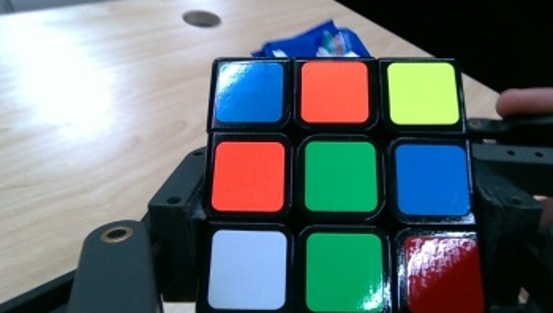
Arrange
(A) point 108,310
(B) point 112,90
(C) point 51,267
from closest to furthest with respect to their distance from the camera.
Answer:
(A) point 108,310, (C) point 51,267, (B) point 112,90

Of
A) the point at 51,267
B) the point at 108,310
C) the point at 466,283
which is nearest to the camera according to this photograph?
the point at 108,310

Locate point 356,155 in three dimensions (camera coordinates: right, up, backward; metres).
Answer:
(0.019, 0.000, -0.080)

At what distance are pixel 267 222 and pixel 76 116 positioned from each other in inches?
10.84

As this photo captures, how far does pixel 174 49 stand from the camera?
39.3cm

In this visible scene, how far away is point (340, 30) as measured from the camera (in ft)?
1.222

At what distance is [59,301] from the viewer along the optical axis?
68 millimetres

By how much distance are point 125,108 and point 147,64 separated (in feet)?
0.248

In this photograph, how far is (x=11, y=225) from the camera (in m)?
0.218

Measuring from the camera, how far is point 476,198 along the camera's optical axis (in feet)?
0.252

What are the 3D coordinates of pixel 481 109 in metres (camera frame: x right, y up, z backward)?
(0.254, 0.058, -0.414)

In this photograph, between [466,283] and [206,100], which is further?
[206,100]

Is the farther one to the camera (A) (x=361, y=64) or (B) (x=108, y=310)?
(A) (x=361, y=64)

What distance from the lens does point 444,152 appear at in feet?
0.259

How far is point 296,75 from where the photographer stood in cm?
8.7

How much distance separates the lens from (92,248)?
67 mm

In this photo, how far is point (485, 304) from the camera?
0.071 metres

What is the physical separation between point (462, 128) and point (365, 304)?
4.7cm

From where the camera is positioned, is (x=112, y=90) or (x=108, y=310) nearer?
(x=108, y=310)

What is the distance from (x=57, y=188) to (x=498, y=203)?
263 millimetres

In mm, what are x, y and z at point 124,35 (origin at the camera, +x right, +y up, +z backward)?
(-172, 137, -396)

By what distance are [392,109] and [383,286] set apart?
1.62 inches

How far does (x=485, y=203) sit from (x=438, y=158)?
1.4 centimetres
